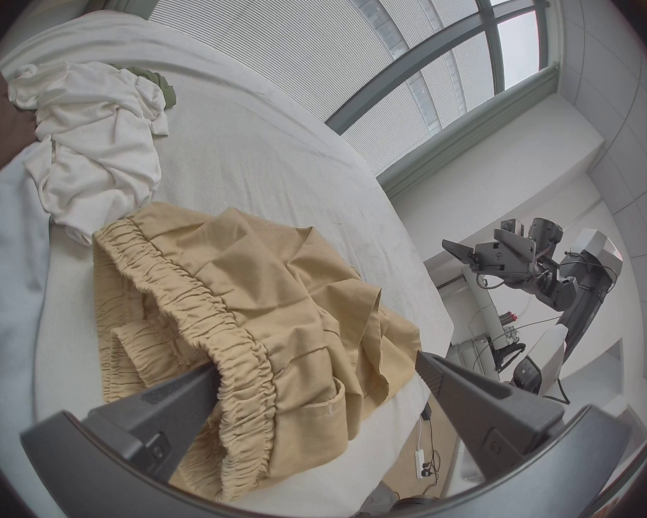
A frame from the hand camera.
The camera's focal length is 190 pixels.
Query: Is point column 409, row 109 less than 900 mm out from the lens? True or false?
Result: False
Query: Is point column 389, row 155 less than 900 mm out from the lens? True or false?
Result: False
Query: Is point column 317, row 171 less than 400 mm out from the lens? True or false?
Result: False
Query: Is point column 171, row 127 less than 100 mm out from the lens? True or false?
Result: False
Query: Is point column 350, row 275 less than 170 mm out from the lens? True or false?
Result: False
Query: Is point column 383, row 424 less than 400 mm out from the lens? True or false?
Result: True
